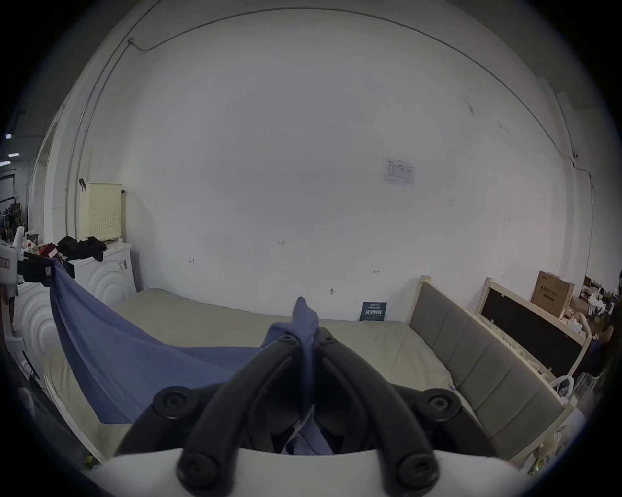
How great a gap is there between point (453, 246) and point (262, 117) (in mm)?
1551

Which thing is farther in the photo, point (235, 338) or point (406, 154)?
point (406, 154)

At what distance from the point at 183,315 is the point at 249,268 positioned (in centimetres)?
52.3

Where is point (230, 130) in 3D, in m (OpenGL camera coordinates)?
(-0.512, 0.748, -0.940)

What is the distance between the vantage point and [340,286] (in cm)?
112.6

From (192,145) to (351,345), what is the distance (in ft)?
5.166

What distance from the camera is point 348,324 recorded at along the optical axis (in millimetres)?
1087

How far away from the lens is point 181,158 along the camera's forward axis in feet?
3.164

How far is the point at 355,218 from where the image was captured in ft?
3.443

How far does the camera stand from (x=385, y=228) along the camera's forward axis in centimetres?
105.9

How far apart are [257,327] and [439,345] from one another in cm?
99.5

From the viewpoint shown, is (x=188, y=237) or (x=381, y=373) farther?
(x=188, y=237)

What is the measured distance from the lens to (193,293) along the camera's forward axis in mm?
1135

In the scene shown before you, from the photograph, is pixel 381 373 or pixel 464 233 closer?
pixel 381 373

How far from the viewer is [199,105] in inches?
34.86

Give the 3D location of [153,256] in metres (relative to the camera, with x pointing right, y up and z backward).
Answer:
(-1.240, -0.060, -1.095)

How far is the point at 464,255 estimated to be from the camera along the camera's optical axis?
109.2cm

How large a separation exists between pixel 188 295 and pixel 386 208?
148.7cm

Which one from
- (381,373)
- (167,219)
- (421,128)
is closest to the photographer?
(381,373)

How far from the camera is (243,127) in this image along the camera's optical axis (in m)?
0.939

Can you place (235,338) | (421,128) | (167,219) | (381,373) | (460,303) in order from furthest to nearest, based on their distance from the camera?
(460,303) > (167,219) > (421,128) > (235,338) > (381,373)

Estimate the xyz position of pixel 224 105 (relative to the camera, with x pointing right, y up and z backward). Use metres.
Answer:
(-0.580, 0.958, -0.898)

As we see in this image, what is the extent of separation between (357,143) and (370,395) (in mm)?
1167
